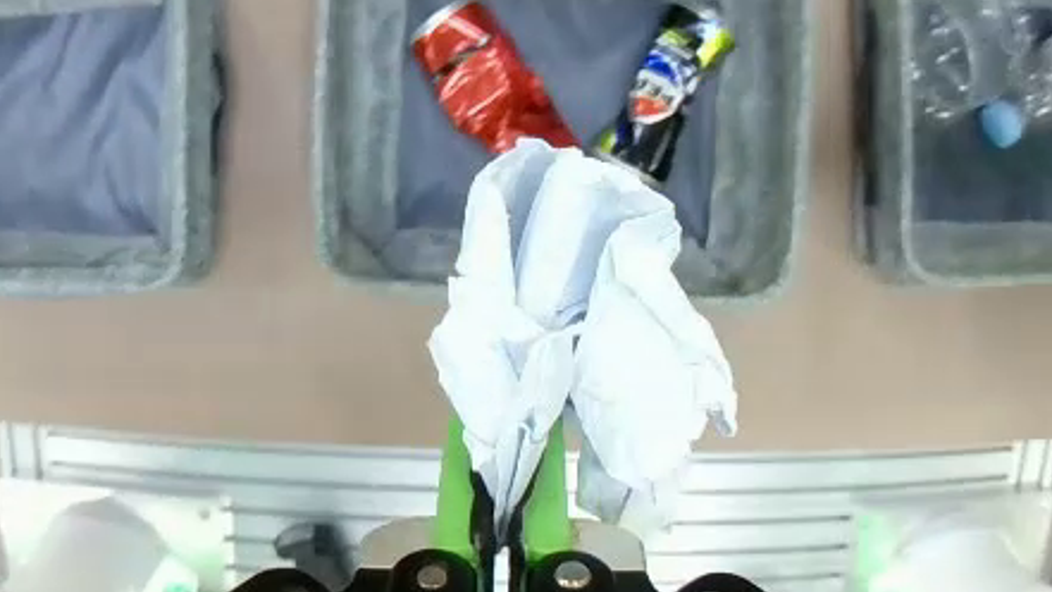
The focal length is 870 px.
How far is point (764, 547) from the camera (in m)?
0.745
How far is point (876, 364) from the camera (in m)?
0.573
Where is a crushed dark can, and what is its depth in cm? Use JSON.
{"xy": [695, 34], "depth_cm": 49.9}
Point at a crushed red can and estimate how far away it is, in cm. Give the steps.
Pixel: (492, 99)
Edges: (449, 118), (522, 65)
Apparent size = √((522 − 449)² + (118 − 65)²) = 90 px
Real size ≈ 5.6 cm
Depth = focal length × real size ÷ apparent size = 870 × 5.6 ÷ 90 = 54.1 cm
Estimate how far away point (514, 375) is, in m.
0.135
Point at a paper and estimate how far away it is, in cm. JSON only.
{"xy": [568, 306], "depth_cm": 13.9}
